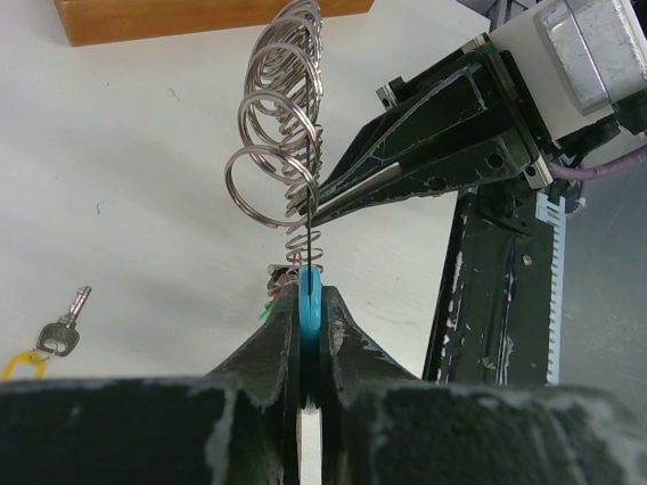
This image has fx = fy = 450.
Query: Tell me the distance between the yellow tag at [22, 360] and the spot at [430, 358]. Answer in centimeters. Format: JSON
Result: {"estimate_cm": 32.0}
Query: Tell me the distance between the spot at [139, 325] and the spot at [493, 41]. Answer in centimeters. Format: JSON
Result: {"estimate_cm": 29.5}
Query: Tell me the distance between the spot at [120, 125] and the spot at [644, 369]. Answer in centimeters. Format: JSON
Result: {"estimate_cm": 57.7}
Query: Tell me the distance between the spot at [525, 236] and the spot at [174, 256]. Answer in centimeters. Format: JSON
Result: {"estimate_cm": 36.5}
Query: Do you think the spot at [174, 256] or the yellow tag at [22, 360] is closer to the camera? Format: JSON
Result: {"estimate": "yellow tag at [22, 360]"}
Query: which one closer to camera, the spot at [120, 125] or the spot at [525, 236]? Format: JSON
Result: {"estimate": "spot at [120, 125]"}
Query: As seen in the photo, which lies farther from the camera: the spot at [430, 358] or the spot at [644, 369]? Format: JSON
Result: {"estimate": "spot at [644, 369]"}
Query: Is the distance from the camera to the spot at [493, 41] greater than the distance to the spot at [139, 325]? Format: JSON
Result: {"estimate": false}
